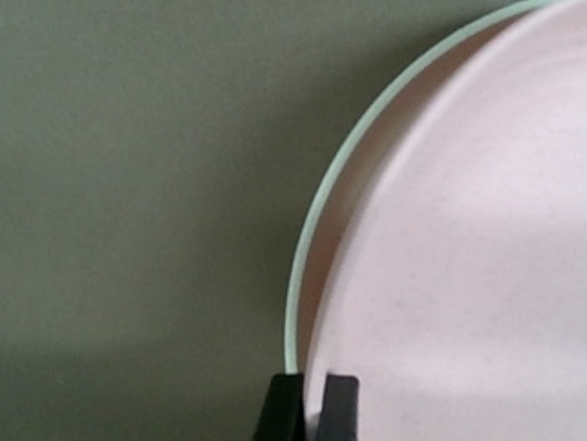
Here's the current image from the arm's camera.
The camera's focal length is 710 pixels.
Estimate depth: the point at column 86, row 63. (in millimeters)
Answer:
201 millimeters
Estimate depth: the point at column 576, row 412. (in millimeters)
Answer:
202 millimeters
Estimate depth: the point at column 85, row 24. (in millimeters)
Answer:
200 millimeters
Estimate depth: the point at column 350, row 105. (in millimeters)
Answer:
209 millimeters
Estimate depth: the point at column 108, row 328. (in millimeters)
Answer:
211 millimeters
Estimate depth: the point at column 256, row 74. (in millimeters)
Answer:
206 millimeters
